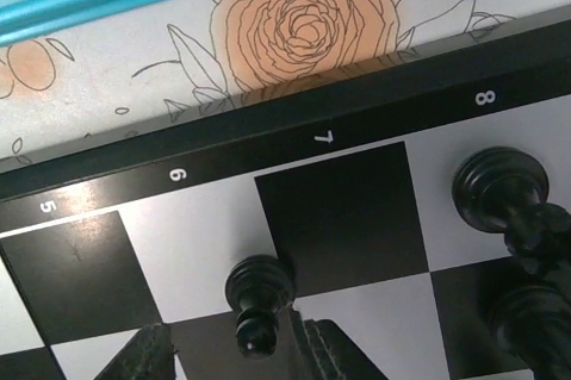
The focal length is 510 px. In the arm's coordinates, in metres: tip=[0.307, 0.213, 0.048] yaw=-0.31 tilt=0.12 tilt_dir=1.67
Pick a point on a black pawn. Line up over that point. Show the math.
Black pawn: pixel (259, 299)
Going straight down, the gripper lands at: (244, 320)
Error right in the picture ≈ 0.003 m
Error up in the picture ≈ 0.001 m
Picture right, in the arm's axes = (cos(yaw), sin(yaw)) = (cos(-0.31), sin(-0.31)) = (0.952, -0.305)
Picture up, in the arm's axes = (-sin(yaw), cos(yaw)) = (0.305, 0.952)
Move = error right · picture right + error up · picture up = 0.003 · (0.952, -0.305) + 0.001 · (0.305, 0.952) = (0.003, 0.000) m
New position = tip + move = (0.307, 0.213) + (0.003, 0.000) = (0.310, 0.213) m
Distance to move = √(0.003² + 0.000²) = 0.003 m
Lined up to begin with (within 0.02 m)? 0.003 < 0.02, so yes
